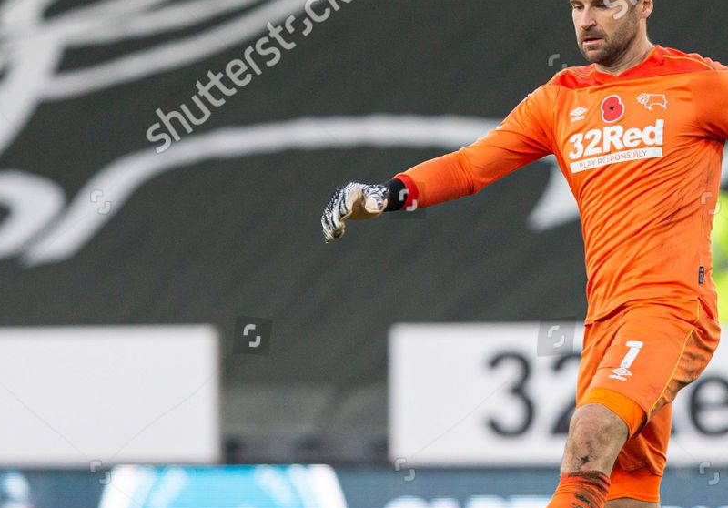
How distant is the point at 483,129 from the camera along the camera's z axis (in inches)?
1011

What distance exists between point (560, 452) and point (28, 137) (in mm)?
8137

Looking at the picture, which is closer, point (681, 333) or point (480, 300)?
point (681, 333)

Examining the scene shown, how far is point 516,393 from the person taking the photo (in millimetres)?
20386

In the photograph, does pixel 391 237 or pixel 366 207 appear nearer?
pixel 366 207

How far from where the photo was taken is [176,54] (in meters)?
27.4

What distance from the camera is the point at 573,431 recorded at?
965 cm

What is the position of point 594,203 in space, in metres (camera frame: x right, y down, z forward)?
(0.69, -0.15, 10.49)

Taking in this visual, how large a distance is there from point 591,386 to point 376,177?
617 inches

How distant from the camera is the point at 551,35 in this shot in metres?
26.8

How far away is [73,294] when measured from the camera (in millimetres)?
25316

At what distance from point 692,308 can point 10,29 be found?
18179mm

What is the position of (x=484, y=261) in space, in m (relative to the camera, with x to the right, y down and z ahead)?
(0.85, 0.05, 24.82)

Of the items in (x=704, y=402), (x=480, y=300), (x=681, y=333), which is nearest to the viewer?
(x=681, y=333)

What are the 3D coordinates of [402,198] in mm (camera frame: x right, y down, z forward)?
(114, -162, 10377)

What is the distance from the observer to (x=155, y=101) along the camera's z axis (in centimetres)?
2680

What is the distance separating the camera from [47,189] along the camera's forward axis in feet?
86.1

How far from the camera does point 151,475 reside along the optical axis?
20.1 metres

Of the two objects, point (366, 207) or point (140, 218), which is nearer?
point (366, 207)

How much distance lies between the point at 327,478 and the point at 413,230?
562 cm

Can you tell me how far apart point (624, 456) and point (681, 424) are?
383 inches

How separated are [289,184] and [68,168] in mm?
1724

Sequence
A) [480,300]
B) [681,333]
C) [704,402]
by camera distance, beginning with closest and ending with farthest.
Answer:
[681,333]
[704,402]
[480,300]
